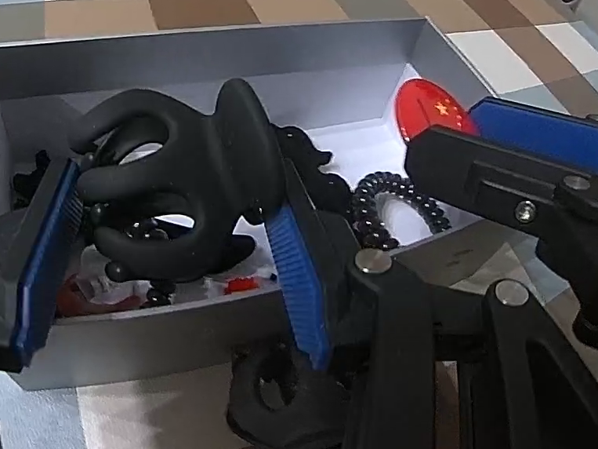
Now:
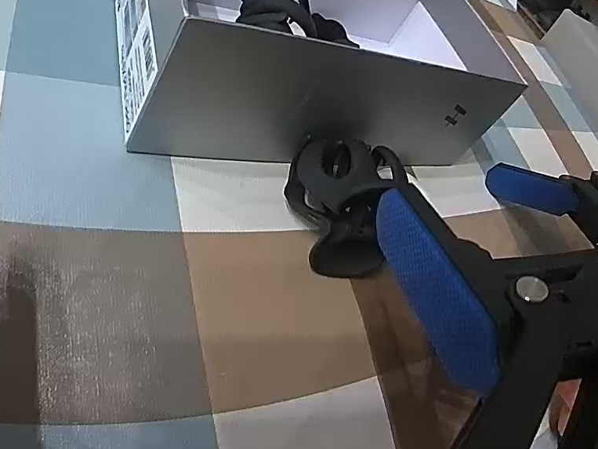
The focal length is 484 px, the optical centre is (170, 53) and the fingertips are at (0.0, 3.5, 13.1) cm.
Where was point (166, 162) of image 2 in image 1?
[72, 396]
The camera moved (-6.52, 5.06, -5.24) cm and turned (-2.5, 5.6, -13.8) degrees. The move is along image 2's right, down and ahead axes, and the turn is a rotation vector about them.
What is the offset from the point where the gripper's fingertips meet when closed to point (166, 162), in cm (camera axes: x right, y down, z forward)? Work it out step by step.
In image 1: (72, 396)
Lens distortion: too large to triangulate
Estimated depth ≈ 17.4 cm
Right of the camera = (x - centre x) × depth / focal length = (166 - 170) × 17.4 / 484 = -0.1 cm
Down from the camera = (y - centre y) × depth / focal length = (162 - 53) × 17.4 / 484 = 3.9 cm
From the fingertips = (right, down, depth) - fingertips = (-0.1, 3.9, 17.4) - (0.0, 3.5, 13.1) = (-0.1, 0.4, 4.3) cm
Is that point where the fingertips would close? no
